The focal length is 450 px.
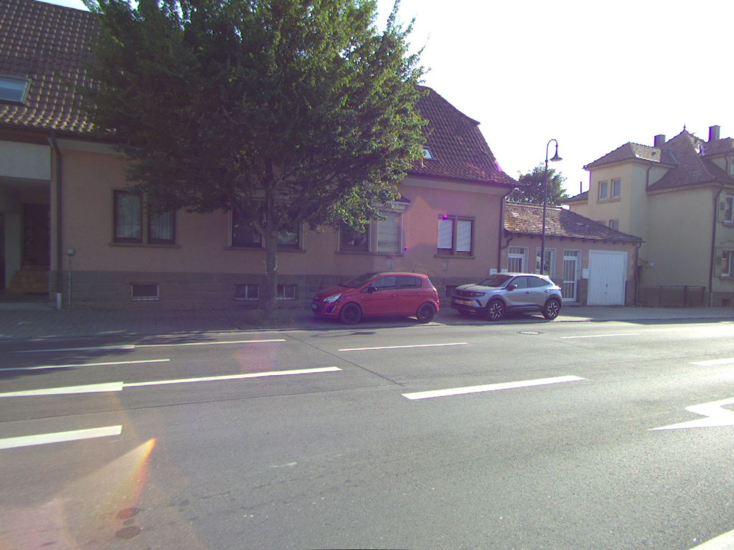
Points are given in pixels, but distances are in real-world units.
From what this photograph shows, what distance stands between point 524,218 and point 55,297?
18067 mm

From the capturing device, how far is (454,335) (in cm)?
1066

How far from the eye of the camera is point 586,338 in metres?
10.6

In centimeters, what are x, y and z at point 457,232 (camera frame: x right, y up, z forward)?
(371, 167, 1858)

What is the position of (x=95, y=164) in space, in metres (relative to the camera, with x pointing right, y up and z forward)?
(-7.96, 3.11, 13.17)

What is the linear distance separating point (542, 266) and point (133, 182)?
19097 mm

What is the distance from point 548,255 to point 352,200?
36.6ft

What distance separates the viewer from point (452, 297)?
15555 mm

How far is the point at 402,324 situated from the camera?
1258cm

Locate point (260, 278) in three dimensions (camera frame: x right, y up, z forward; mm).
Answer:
(-3541, -126, 14977)

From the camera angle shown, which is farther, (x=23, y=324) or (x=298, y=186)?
(x=298, y=186)

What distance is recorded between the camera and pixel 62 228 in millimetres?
12924

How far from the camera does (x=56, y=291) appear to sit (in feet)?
42.0

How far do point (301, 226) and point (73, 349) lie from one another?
8948 mm

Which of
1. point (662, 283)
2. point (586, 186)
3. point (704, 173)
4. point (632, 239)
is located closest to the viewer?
point (632, 239)

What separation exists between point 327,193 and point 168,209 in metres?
4.33

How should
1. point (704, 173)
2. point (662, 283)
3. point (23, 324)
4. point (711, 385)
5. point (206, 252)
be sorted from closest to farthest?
point (711, 385) → point (23, 324) → point (206, 252) → point (704, 173) → point (662, 283)

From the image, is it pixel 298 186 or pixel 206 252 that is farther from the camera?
pixel 206 252

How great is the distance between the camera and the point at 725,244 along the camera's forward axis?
84.0ft

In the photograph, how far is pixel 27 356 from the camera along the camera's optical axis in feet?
23.2

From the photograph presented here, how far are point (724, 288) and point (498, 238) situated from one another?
16073 mm

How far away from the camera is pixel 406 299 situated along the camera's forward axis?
44.8 feet

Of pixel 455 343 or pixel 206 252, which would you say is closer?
pixel 455 343
